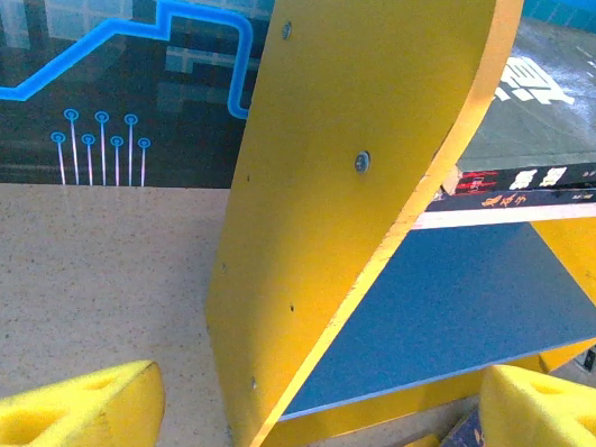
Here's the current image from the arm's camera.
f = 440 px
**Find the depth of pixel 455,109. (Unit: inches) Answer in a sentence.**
Its depth is about 6.0 inches.

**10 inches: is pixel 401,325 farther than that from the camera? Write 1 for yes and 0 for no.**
1

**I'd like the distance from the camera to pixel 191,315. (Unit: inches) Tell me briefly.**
About 22.6 inches from the camera.

